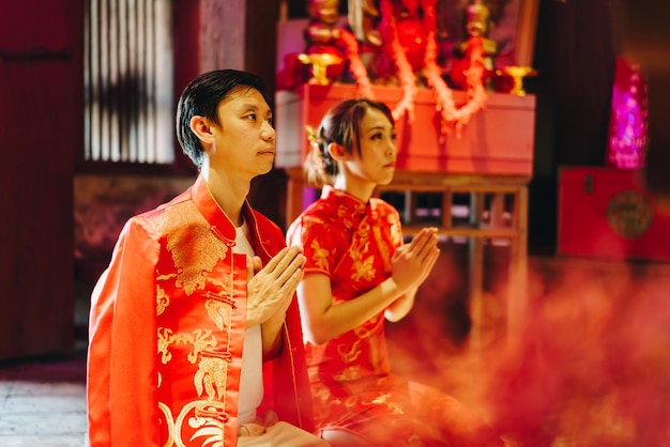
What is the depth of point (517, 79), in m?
4.188
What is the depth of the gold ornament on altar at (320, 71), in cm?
383.8
